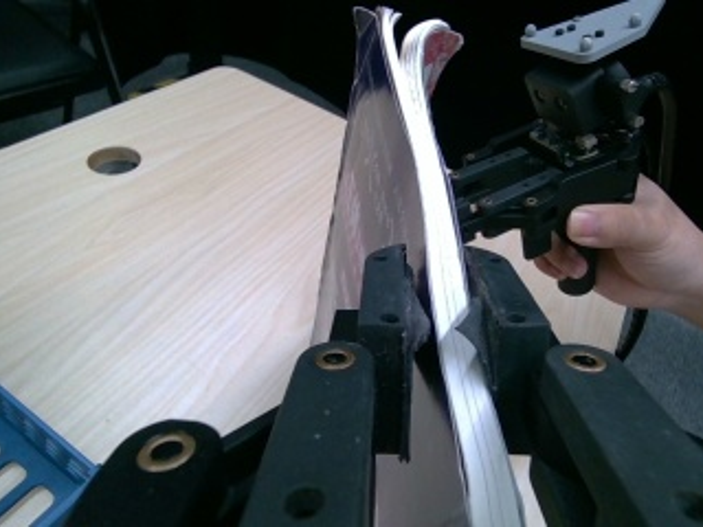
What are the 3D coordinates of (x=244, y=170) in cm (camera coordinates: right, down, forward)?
(-11.4, -10.1, 52.8)

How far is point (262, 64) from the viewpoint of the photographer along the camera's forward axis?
1.76 meters

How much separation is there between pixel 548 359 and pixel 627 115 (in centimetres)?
21.5

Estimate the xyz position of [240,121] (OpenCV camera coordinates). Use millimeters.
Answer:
(-133, -172, 592)

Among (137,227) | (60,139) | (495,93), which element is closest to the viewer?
(137,227)

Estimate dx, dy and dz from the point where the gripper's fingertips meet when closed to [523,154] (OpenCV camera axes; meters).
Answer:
(0.079, -0.070, 0.153)

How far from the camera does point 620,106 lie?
22.7 cm

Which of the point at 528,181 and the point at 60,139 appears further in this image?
the point at 60,139

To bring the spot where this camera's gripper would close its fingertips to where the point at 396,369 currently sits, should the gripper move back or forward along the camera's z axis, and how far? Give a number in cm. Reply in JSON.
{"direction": "back", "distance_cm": 3.4}

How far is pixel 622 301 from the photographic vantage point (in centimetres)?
28.8

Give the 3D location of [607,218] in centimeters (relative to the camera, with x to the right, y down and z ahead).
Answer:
(12.9, -2.3, 23.0)

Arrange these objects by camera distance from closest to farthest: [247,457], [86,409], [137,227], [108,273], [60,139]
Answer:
[247,457], [86,409], [108,273], [137,227], [60,139]

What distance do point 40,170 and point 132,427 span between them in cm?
29.9

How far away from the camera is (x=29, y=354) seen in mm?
351

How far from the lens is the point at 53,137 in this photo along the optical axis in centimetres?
52.4

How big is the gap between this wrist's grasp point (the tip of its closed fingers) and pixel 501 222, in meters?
0.13

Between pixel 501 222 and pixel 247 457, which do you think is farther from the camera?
pixel 501 222

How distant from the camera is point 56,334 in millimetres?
364

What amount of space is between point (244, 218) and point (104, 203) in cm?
12.8

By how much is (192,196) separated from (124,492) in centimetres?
46.3

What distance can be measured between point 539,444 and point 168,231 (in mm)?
430

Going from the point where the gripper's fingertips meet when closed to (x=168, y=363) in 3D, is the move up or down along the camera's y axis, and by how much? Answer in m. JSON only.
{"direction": "down", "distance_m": 0.065}

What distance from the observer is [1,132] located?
1514 millimetres

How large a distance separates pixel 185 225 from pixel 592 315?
39.4 cm

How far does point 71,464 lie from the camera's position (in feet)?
0.86

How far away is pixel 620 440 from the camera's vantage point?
0.05 meters

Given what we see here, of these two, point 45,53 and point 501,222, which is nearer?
point 501,222
